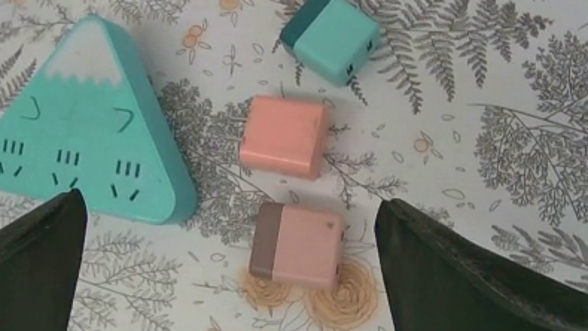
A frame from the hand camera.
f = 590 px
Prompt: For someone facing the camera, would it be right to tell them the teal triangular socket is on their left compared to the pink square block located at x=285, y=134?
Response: no

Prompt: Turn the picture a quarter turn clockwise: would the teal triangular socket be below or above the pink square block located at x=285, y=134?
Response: above

